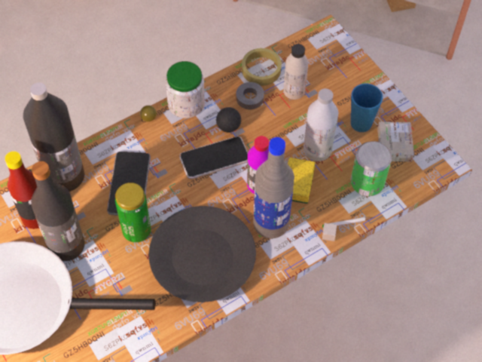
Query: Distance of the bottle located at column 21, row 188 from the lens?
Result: 1.76 m
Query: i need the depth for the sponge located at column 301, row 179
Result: 1.92 m
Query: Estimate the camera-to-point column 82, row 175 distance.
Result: 1.94 m
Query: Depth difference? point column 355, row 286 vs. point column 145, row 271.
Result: 0.80 m
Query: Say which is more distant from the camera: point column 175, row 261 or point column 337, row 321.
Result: point column 337, row 321
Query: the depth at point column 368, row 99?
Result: 2.00 m
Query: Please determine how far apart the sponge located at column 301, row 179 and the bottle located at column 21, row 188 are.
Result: 0.58 m
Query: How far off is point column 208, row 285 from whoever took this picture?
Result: 1.82 m
